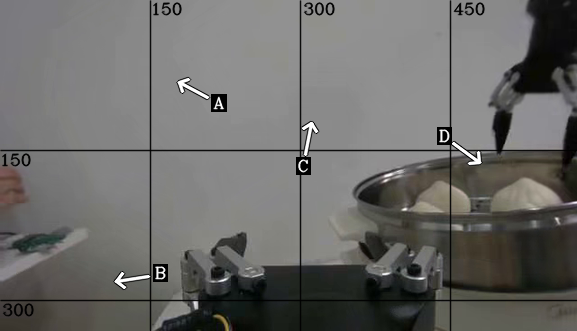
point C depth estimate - 0.658 m
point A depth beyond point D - 0.164 m
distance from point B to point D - 0.806 m
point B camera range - 0.701 m
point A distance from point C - 0.301 m
